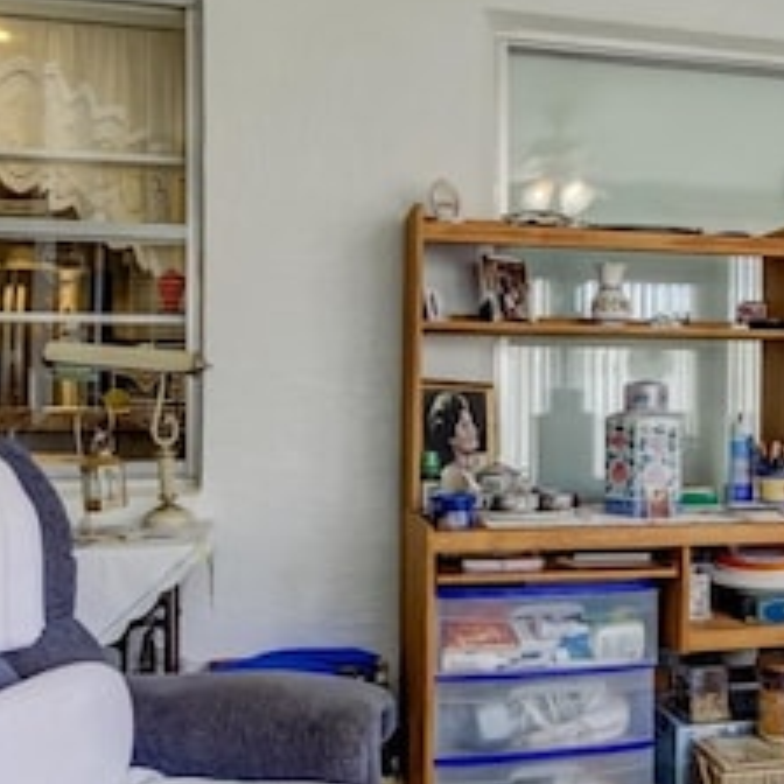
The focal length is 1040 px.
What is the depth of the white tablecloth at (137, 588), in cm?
225.4
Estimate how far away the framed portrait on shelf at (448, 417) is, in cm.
284.0
